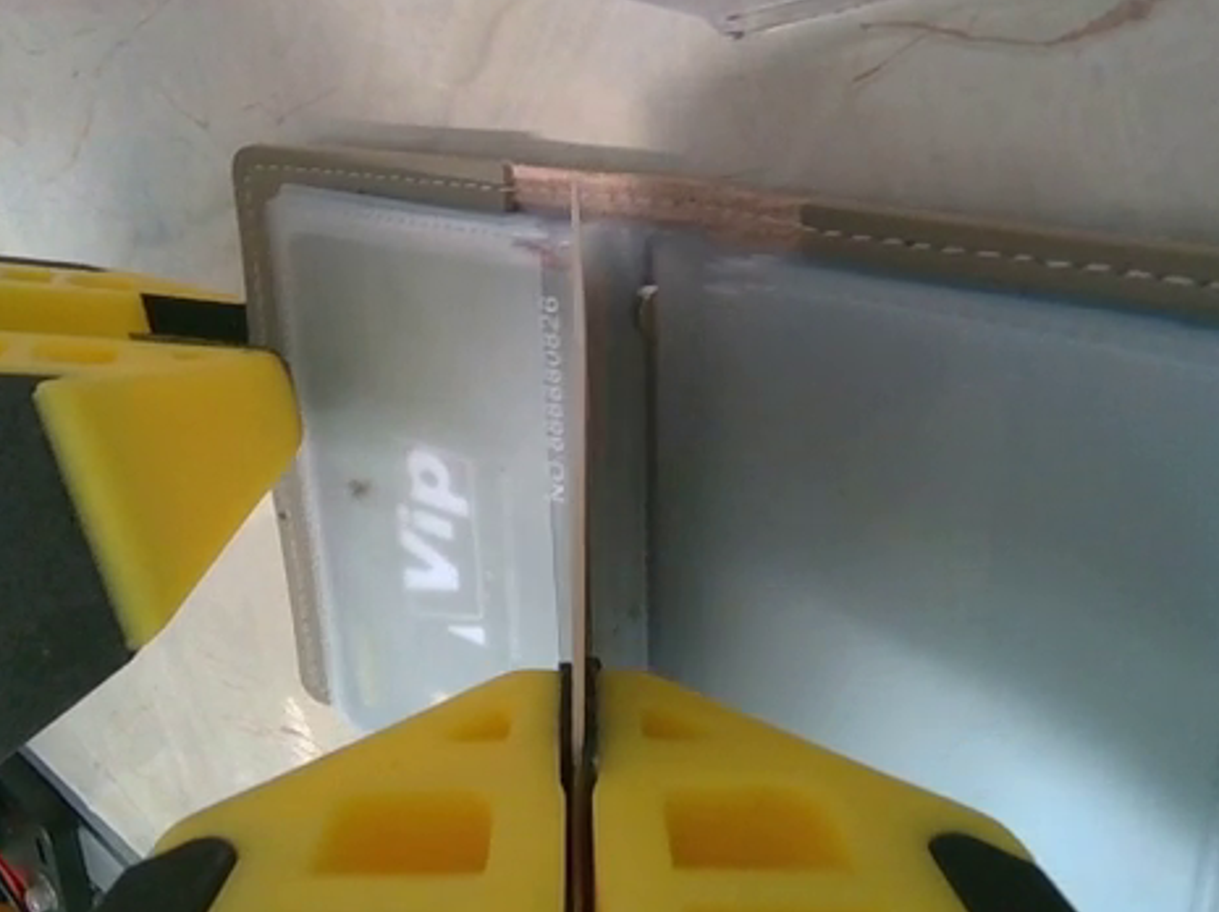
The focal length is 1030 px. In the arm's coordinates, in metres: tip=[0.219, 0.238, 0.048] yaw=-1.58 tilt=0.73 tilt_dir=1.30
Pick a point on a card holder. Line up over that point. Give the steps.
Card holder: pixel (994, 572)
Going straight down, the gripper lands at: (774, 578)
Gap right in the picture ≈ 0.024 m
Gap up in the picture ≈ 0.010 m
Picture right, in the arm's axes = (cos(yaw), sin(yaw)) = (cos(-1.58), sin(-1.58)) = (-0.009, -1.000)
Picture up, in the arm's axes = (-sin(yaw), cos(yaw)) = (1.000, -0.009)
Move = gap right × picture right + gap up × picture up = 0.024 × (-0.009, -1.000) + 0.010 × (1.000, -0.009) = (0.010, -0.024) m
Target = tip + move = (0.219, 0.238) + (0.010, -0.024) = (0.229, 0.214) m
Length of the move = √(0.010² + (-0.024)²) = 0.026 m
Lined up before moving (within 0.02 m)? 0.026 ≥ 0.02, so no
